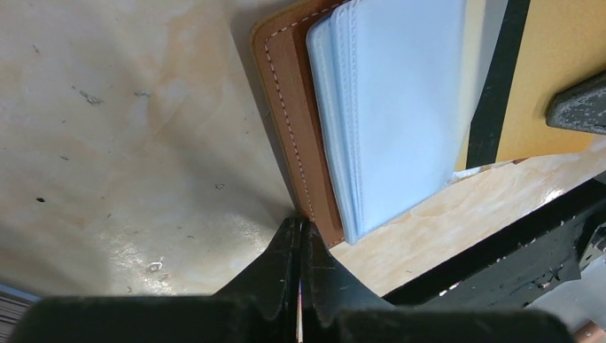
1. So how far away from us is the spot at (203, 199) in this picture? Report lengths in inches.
4.9 in.
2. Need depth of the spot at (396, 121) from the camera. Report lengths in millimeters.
127 mm.
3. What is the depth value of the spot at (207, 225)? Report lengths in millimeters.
131 mm.
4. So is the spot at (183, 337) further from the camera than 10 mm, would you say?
Yes.
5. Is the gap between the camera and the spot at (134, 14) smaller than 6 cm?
No.
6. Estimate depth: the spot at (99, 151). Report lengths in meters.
0.099 m.
